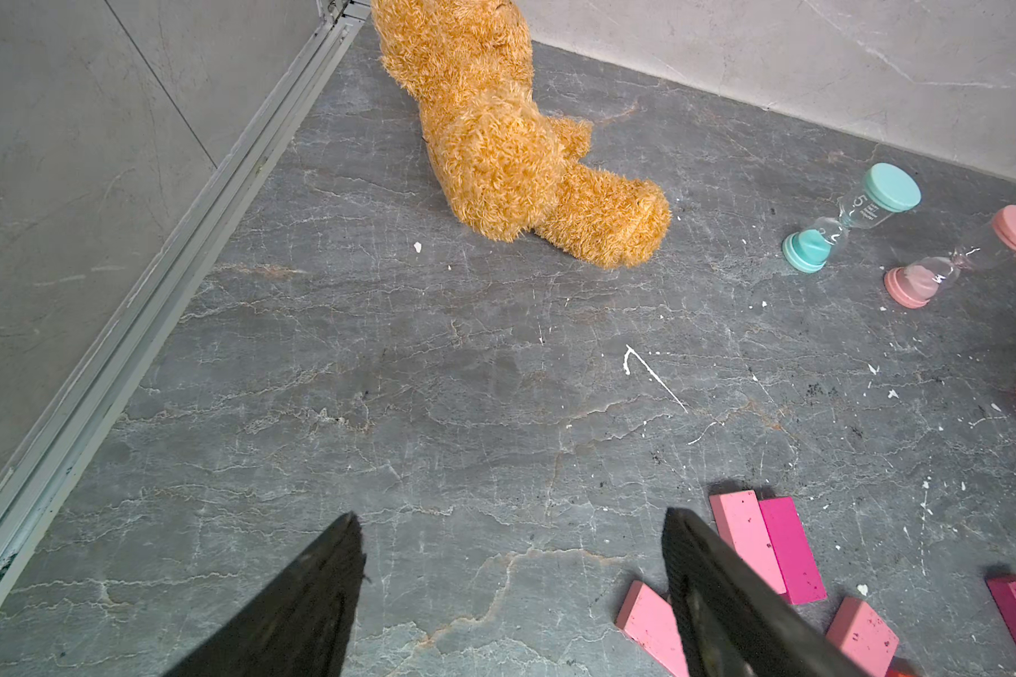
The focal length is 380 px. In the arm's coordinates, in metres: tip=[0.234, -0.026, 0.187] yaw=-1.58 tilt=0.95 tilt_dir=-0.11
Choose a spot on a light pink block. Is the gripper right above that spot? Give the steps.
Light pink block: at (648, 621)
Where the gripper would land: (479, 533)
Gap right in the image ≈ 0.106 m
Gap up in the image ≈ -0.046 m
Image right, in the arm's axes = (cos(yaw), sin(yaw)) = (cos(-1.58), sin(-1.58)) = (-0.009, -1.000)
Image up, in the arm's axes = (-sin(yaw), cos(yaw)) = (1.000, -0.009)
Move = gap right · image right + gap up · image up = 0.106 · (-0.009, -1.000) + (-0.046) · (1.000, -0.009) = (-0.047, -0.106) m
Goal = tip + move = (0.234, -0.026) + (-0.047, -0.106) = (0.187, -0.132) m
Length of the move = √((-0.047)² + (-0.106)²) = 0.116 m
Lined up (within 0.02 m)? 0.116 ≥ 0.02, so no
